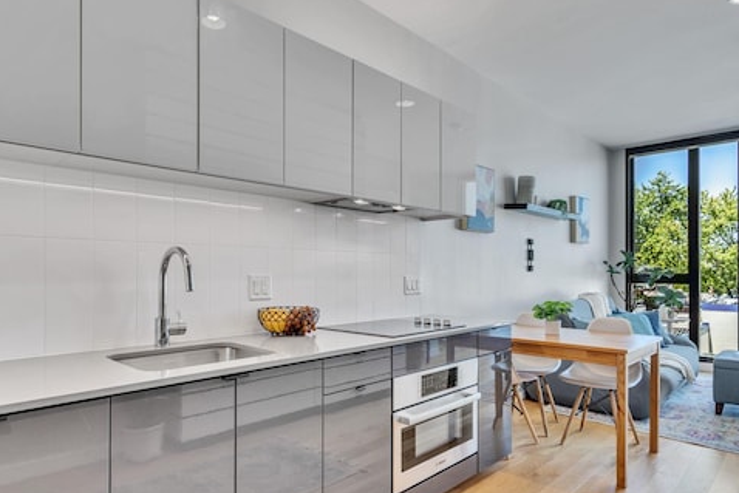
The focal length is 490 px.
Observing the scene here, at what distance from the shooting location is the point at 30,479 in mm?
1093

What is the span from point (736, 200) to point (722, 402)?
274 cm

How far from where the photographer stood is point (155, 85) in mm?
1593

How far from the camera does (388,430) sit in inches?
78.8

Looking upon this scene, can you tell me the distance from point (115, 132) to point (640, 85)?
4.09 metres

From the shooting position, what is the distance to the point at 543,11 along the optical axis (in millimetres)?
2927

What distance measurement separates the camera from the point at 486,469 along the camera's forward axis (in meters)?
2.68

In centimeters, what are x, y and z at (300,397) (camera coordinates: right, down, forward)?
(-24, 52, 166)

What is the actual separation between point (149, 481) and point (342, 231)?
161 cm

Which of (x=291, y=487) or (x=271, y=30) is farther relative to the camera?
(x=271, y=30)

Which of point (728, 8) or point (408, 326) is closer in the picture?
point (408, 326)

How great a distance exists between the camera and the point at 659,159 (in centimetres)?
600

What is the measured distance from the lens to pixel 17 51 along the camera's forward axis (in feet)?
4.36

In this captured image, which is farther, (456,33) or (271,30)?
(456,33)

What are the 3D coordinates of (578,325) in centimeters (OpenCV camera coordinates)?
(170, 64, 398)

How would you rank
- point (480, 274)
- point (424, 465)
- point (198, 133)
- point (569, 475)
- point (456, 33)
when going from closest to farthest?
point (198, 133) < point (424, 465) < point (569, 475) < point (456, 33) < point (480, 274)

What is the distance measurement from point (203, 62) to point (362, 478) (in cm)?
164

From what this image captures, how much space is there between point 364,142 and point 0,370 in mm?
1619

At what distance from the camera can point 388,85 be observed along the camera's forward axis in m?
2.47

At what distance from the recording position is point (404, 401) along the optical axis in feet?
6.84

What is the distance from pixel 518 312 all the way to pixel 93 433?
366 centimetres

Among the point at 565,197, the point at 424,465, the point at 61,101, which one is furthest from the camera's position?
the point at 565,197

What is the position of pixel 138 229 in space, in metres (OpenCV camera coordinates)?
(-0.87, -0.06, 1.85)
